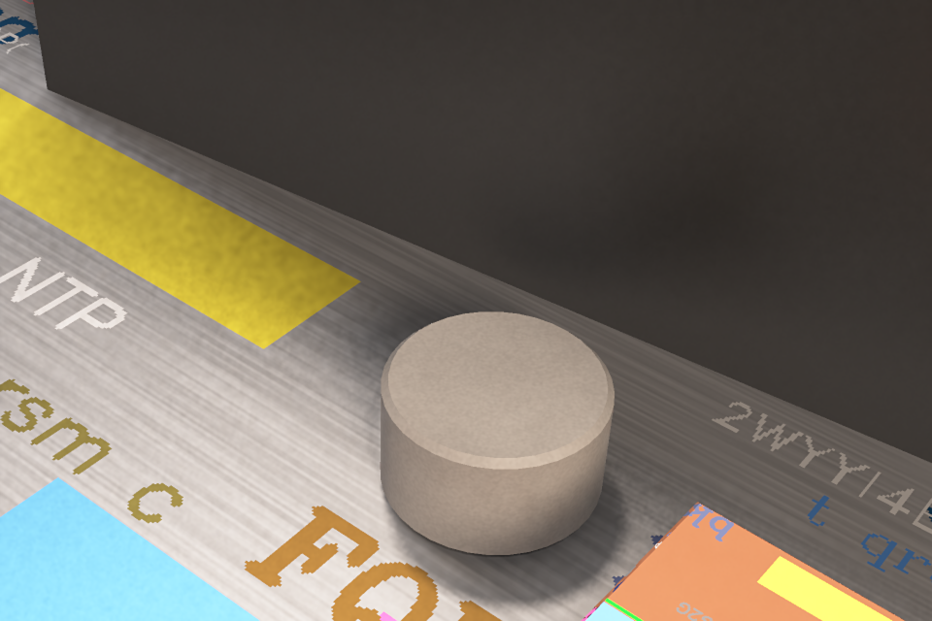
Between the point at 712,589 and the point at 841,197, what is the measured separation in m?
0.089

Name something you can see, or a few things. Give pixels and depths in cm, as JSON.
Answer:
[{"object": "cylinder", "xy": [494, 432], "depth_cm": 25.0}]

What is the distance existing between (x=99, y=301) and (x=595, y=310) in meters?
0.107

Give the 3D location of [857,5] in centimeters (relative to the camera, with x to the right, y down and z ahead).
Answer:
(6.6, -5.1, 24.3)

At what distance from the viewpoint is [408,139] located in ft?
1.040

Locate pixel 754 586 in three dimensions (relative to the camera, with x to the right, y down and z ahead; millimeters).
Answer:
(42, 40, 209)

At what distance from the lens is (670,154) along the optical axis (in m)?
0.280

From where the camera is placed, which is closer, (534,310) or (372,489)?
(372,489)

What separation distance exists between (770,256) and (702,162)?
23 millimetres

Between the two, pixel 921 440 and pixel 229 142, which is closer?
pixel 921 440

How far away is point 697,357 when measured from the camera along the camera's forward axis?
304 mm

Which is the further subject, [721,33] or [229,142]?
[229,142]

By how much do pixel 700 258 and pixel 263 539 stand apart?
102mm

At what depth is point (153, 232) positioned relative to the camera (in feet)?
1.092

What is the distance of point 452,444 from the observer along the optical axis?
0.247 metres

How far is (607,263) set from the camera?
0.304 meters

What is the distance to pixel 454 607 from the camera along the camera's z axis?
0.251 metres

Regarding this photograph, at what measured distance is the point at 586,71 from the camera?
281 millimetres
